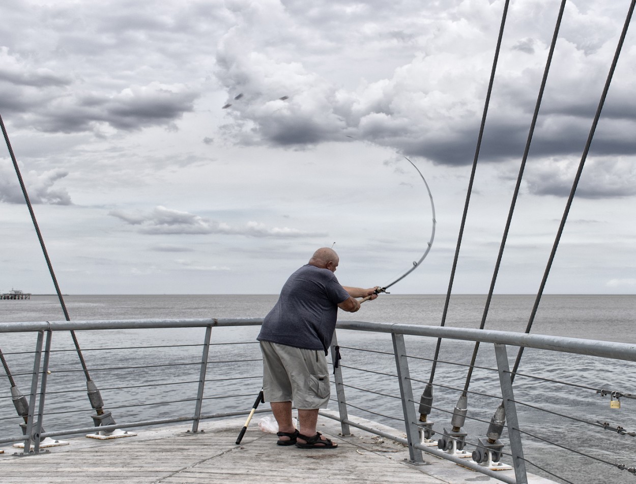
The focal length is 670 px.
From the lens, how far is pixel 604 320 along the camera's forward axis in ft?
224

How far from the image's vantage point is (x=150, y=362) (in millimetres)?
24844

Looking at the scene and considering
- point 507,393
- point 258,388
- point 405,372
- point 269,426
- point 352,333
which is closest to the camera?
point 507,393

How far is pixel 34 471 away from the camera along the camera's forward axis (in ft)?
14.1

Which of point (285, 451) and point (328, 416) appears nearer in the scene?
point (285, 451)

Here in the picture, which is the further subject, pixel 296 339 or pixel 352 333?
pixel 352 333

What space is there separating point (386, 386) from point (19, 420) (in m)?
8.62

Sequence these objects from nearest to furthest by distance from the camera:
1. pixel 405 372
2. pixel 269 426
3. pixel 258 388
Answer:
pixel 405 372 < pixel 269 426 < pixel 258 388

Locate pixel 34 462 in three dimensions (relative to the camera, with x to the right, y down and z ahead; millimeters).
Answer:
(-1932, 1504, 4559)

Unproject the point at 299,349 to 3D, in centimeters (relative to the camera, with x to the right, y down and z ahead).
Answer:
(-13, 76, 470)

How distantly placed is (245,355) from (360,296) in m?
24.4

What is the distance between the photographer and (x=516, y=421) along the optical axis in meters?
3.47

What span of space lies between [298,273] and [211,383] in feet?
48.9

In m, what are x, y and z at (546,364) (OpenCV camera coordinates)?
(8.34, 4.48, 24.47)

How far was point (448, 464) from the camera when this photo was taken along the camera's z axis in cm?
446

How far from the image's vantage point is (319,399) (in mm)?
4734

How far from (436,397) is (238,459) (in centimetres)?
1205

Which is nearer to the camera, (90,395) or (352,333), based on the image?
(90,395)

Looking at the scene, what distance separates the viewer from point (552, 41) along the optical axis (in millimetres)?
5648

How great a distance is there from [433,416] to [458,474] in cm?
970

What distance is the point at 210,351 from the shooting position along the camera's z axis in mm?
30000

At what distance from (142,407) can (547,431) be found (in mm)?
8500

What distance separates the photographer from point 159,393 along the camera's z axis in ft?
57.1
